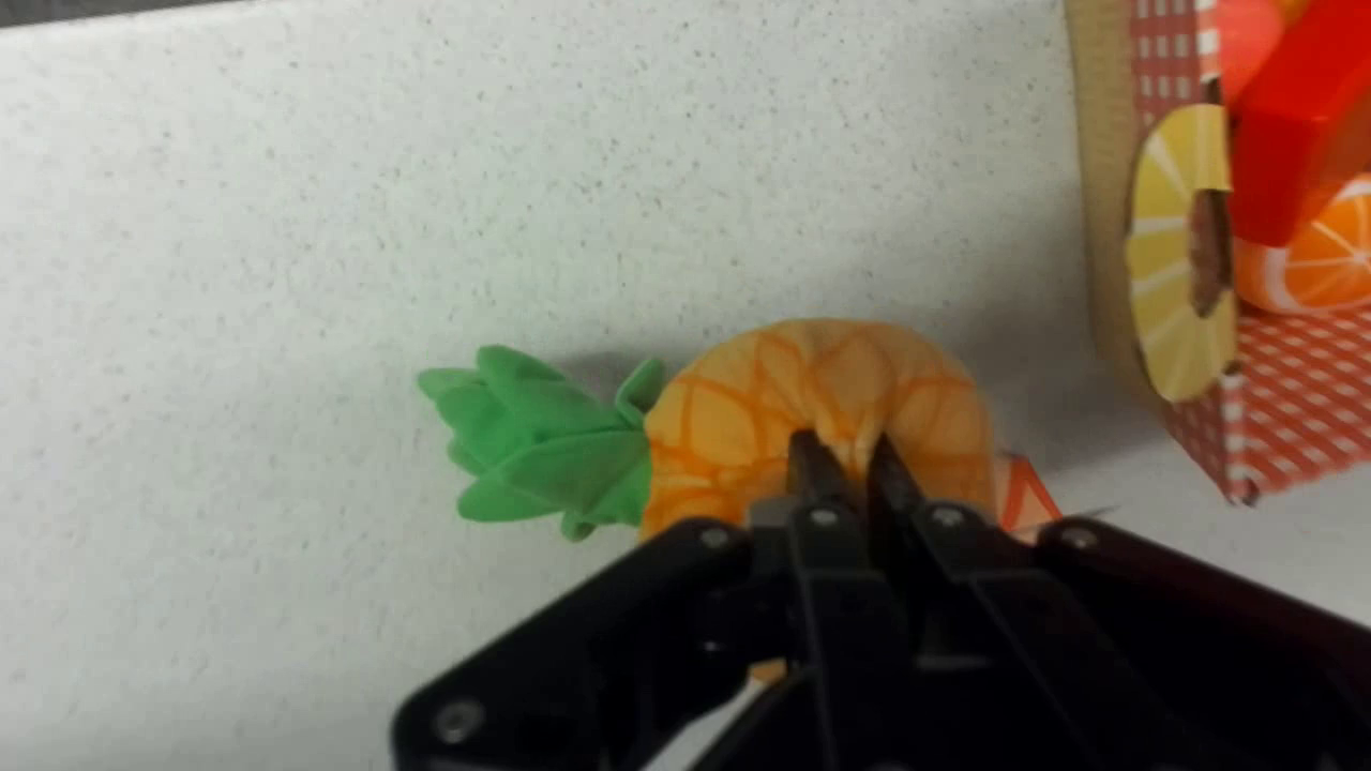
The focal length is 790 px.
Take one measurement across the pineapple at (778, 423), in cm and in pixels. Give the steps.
Real size ~ 13.8 cm
Endpoints: (449, 448), (984, 409)
Apparent size = sqrt((984 - 449)**2 + (448 - 409)**2) = 536 px
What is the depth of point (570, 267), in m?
0.286
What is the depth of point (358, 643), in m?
0.323
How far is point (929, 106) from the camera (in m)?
0.287
